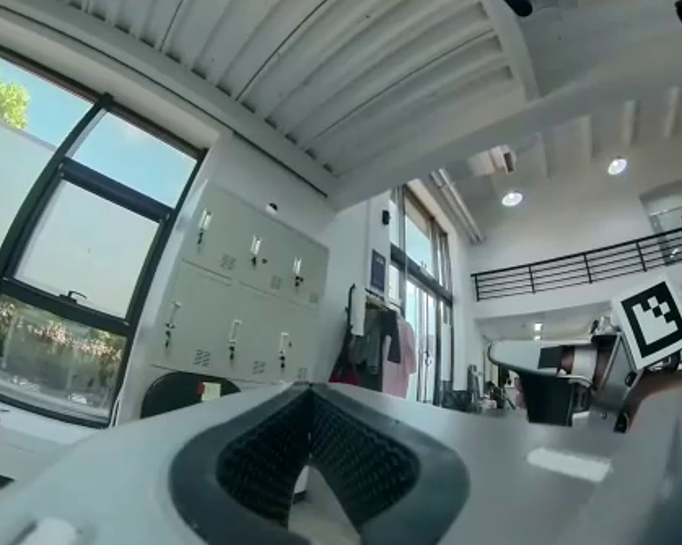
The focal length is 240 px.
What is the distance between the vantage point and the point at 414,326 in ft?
13.70

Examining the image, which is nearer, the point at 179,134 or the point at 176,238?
the point at 176,238

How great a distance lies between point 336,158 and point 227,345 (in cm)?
191.7

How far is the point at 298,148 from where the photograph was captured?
2.07 m

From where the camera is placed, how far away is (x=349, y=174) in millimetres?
2308

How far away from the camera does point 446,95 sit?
1.50 meters

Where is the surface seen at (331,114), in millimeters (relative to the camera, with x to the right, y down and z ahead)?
(-50, -1257, 1747)

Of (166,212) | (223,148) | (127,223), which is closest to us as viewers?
(127,223)

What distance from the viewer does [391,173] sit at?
1.99 metres

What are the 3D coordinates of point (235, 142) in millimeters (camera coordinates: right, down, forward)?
(-823, -1045, 1689)

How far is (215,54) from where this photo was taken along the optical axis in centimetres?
121.9

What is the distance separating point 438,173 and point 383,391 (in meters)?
4.59

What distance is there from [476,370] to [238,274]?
21.205ft

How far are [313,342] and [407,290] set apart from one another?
3087 mm

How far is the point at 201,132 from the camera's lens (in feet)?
5.05

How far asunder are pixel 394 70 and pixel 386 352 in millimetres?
2189

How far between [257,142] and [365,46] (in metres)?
1.07

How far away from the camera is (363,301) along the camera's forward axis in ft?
7.12

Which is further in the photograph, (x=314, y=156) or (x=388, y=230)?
(x=388, y=230)

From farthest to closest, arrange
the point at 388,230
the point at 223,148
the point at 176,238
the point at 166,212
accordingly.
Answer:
the point at 388,230
the point at 223,148
the point at 166,212
the point at 176,238

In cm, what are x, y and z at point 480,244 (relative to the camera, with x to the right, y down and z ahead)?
(408.9, -76.9, 679.8)

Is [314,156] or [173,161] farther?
[314,156]

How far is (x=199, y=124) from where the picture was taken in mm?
1463
